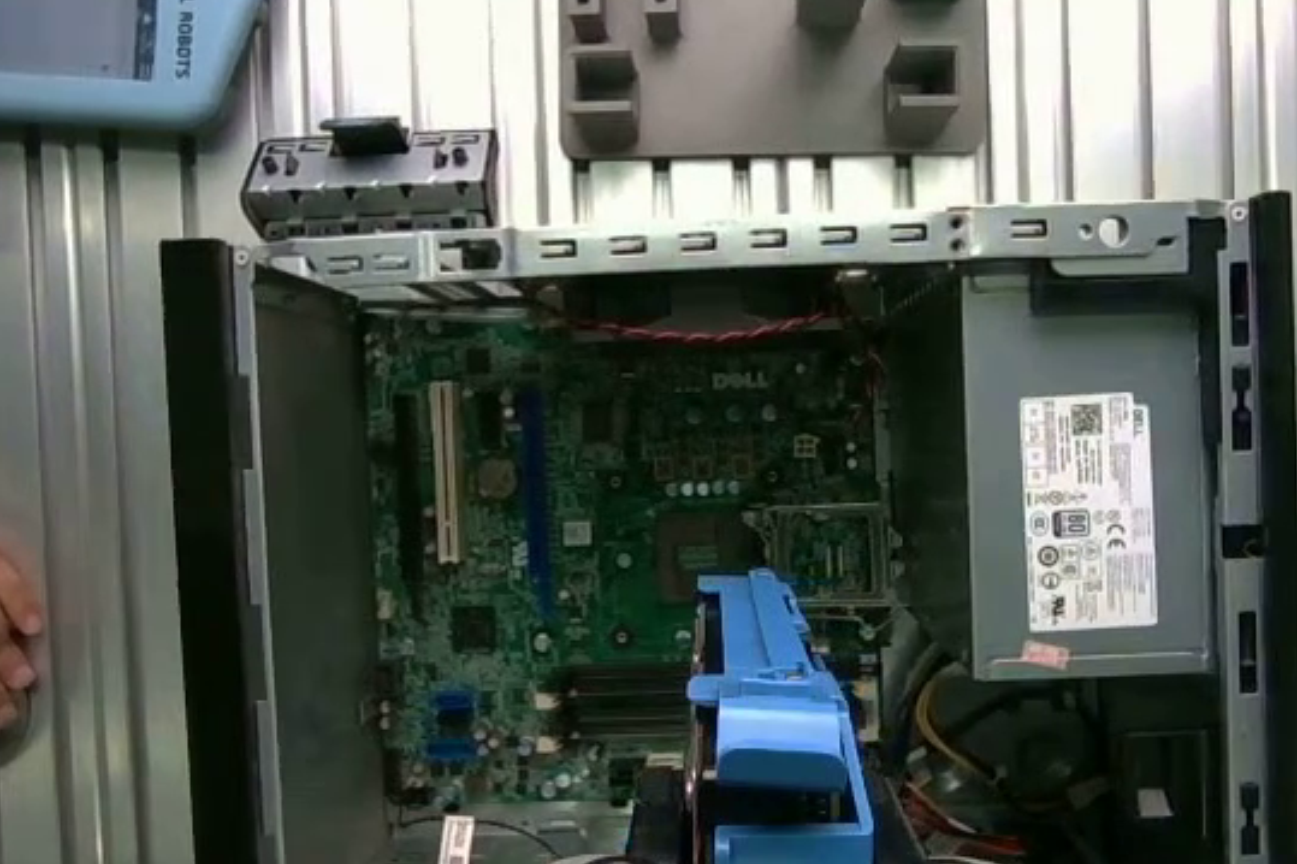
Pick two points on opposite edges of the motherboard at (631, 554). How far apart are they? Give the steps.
Real span ≈ 24.6 cm
Opposite edges: (377, 561), (892, 547)
Apparent span = √((892 - 377)² + (561 - 547)²) = 515 px
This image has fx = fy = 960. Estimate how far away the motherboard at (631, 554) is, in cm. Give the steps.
Depth = focal length × real span / apparent span = 960 × 24.6 / 515 = 45.9 cm
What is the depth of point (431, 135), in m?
0.350
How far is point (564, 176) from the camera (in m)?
0.473
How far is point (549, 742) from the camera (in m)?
0.443
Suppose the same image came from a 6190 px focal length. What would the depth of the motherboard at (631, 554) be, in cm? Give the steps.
Depth = focal length × real span / apparent span = 6190 × 24.6 / 515 = 295.7 cm
